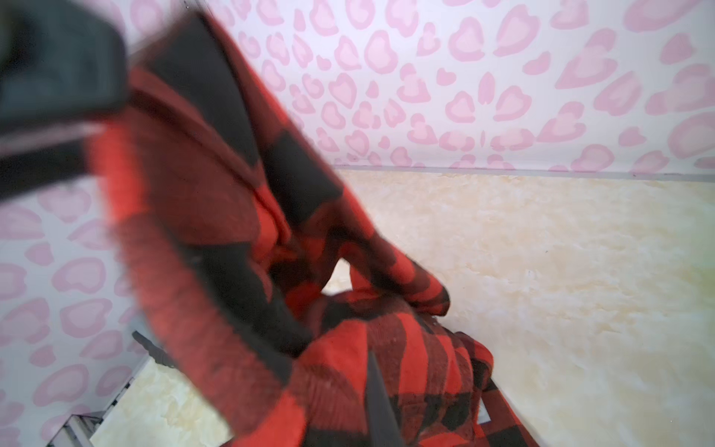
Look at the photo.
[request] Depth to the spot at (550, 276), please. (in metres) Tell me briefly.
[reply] The spot at (550, 276) is at a depth of 0.380 meters.
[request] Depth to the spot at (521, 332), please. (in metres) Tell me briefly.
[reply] The spot at (521, 332) is at a depth of 0.347 meters.
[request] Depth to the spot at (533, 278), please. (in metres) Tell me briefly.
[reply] The spot at (533, 278) is at a depth of 0.385 meters.
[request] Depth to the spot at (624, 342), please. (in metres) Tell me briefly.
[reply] The spot at (624, 342) is at a depth of 0.308 meters.
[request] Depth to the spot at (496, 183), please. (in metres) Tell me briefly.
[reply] The spot at (496, 183) is at a depth of 0.518 meters.
